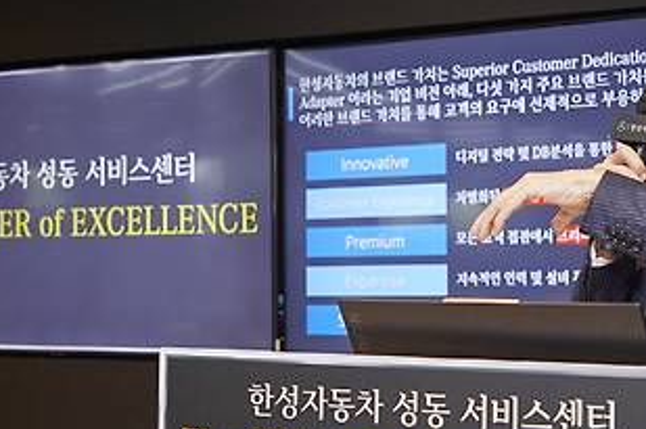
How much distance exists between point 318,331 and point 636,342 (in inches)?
87.4

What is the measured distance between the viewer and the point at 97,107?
3817 millimetres

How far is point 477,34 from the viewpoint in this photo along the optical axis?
3284 millimetres

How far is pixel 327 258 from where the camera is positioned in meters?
3.43

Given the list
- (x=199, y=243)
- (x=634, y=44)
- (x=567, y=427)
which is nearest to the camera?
(x=567, y=427)

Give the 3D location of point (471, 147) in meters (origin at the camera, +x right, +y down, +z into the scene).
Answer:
(0.38, -0.17, 3.25)

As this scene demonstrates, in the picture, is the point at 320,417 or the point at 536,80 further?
the point at 536,80

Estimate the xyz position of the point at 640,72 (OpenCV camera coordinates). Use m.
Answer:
(0.76, -0.34, 3.04)

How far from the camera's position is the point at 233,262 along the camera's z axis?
3.58 meters

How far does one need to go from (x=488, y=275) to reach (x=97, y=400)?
1.27 meters

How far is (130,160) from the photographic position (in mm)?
3756

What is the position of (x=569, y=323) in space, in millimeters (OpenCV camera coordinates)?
(245, 108, 1269)

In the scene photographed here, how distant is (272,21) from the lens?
141 inches

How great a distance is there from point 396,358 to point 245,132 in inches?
90.5

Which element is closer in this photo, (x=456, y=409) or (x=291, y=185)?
(x=456, y=409)

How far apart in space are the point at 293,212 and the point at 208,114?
1.28ft

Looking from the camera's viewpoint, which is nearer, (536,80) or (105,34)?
(536,80)

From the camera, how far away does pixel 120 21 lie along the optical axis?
3.80 m

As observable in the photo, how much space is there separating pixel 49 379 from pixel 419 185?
131 cm

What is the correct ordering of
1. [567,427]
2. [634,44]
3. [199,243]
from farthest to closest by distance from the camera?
1. [199,243]
2. [634,44]
3. [567,427]

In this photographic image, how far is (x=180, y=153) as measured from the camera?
3.68m

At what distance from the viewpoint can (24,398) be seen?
392cm

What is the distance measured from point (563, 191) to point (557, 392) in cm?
27
